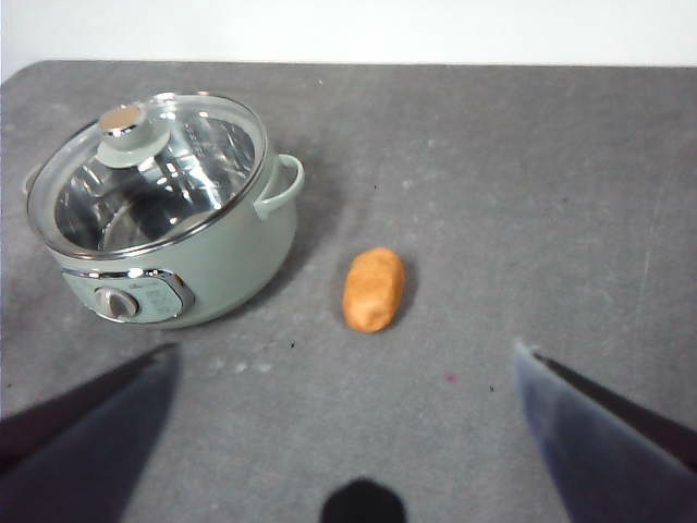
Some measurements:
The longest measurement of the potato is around 8.5 cm.
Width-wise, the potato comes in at 5.5 cm.
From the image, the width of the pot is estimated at 22.8 cm.
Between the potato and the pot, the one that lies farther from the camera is the pot.
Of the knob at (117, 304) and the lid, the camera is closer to the knob.
